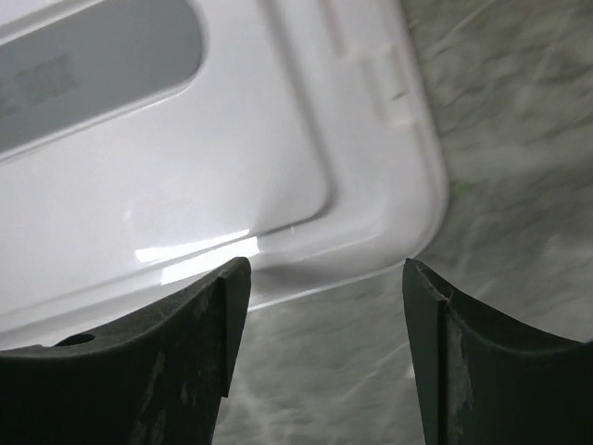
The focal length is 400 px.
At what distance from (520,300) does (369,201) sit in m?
0.08

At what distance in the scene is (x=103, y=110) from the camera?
6.53 inches

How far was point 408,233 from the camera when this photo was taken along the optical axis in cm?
16.3

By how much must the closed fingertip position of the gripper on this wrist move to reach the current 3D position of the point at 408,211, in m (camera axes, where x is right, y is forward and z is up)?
(0.034, 0.011, 0.022)

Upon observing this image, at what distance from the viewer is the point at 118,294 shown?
0.20m

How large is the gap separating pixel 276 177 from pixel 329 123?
30mm

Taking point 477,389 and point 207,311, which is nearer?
point 477,389

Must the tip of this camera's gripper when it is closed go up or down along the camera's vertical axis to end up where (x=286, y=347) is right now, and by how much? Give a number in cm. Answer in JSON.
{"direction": "down", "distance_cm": 4.1}

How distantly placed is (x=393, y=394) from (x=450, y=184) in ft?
0.35

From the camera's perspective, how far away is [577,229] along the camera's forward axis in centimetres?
15.1

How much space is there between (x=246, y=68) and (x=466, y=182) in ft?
0.31

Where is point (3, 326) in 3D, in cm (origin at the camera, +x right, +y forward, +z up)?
(-14.2, 21.1, -5.1)

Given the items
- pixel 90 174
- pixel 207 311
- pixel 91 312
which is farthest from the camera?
pixel 91 312

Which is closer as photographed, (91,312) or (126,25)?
(126,25)

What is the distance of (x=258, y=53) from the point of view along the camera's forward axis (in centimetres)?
14.9

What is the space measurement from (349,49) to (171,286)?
0.13 meters

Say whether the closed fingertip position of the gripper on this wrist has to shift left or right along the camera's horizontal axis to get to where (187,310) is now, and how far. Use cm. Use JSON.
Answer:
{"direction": "left", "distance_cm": 3.7}

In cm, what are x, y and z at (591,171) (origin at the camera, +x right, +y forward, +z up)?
(11.4, 14.3, 2.0)

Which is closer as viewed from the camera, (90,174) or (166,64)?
(166,64)

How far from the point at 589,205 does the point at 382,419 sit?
13.8cm

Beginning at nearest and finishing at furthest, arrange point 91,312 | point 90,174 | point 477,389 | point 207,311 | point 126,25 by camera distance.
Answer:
point 477,389, point 207,311, point 126,25, point 90,174, point 91,312

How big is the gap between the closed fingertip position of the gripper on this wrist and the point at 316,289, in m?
0.03

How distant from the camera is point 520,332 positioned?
0.08 meters

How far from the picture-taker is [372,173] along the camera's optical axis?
0.516 ft

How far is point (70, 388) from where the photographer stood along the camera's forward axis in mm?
56

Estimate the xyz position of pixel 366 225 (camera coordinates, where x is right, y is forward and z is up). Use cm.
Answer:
(2.9, 16.5, -0.1)

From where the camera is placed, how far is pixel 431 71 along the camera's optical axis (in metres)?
0.14
